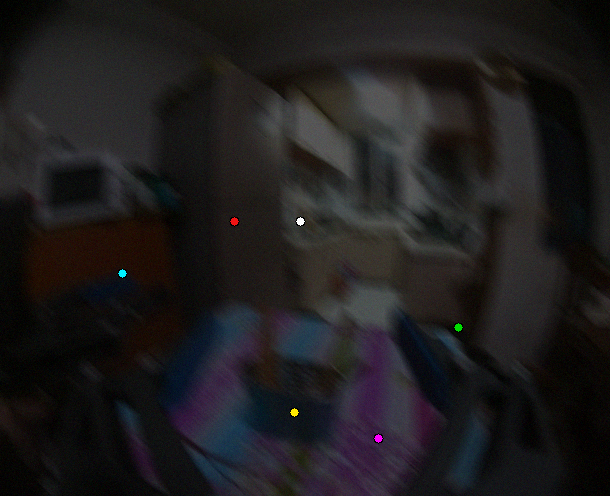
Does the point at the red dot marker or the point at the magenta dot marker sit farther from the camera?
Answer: The point at the red dot marker
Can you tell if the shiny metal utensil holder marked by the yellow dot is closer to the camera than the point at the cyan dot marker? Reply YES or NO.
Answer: YES
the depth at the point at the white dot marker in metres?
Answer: 3.034 meters
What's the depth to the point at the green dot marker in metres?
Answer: 1.335 meters
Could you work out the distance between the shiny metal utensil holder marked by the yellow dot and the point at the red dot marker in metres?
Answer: 0.871 meters
